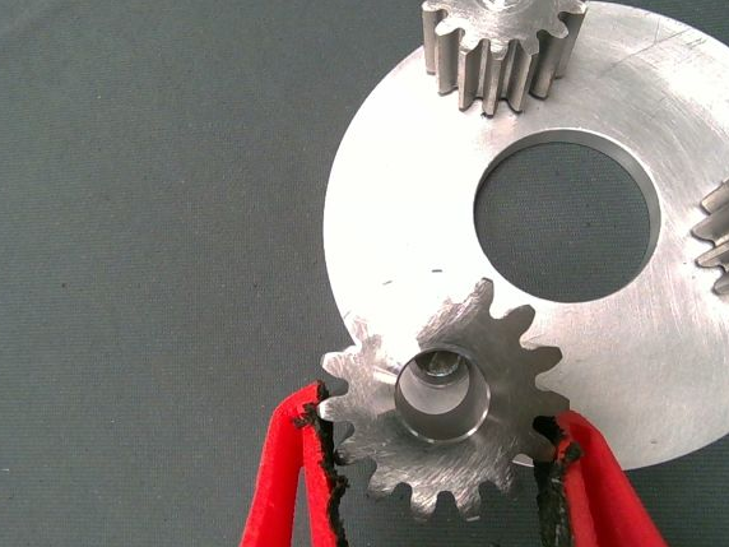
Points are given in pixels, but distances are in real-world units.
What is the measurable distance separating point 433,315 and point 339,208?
0.072 meters

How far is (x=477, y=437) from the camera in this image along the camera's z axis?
0.078 m

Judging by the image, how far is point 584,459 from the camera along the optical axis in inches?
2.95

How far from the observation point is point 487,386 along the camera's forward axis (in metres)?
0.079

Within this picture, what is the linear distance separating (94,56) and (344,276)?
12.4cm

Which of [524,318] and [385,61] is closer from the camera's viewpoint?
[524,318]

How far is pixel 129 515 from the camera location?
0.141 m

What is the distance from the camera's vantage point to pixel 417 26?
0.535 feet

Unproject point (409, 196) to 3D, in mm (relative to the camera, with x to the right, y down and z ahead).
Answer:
(13, -22, 143)

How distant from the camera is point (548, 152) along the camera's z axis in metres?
0.146

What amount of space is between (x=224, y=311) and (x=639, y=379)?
0.383ft

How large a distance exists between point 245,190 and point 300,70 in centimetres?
4.4

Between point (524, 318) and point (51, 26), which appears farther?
point (51, 26)

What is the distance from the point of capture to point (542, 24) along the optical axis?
12.0cm

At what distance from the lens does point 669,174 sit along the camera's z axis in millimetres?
134

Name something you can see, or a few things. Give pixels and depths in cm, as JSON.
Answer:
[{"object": "disc", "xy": [604, 321], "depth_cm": 12.8}]

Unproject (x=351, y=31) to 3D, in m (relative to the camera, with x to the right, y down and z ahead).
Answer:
(-0.004, -0.080, 0.166)

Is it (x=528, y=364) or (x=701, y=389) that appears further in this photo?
(x=701, y=389)
